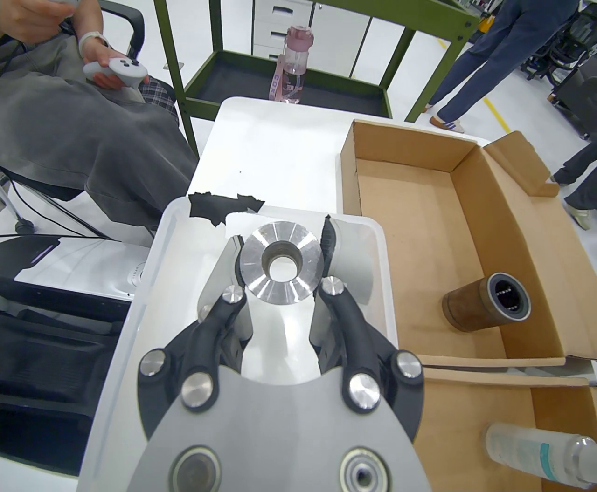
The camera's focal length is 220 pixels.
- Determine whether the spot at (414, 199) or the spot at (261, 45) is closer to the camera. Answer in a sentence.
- Between the spot at (414, 199) and the spot at (261, 45), the one that comes first in depth is the spot at (414, 199).
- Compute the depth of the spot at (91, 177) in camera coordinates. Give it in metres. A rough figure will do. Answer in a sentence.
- The estimated depth of the spot at (91, 177) from the camera is 0.36 m.
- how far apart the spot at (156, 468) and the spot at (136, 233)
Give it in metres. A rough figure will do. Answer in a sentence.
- The vector from the spot at (156, 468) to the spot at (136, 233) has a length of 0.99 m.
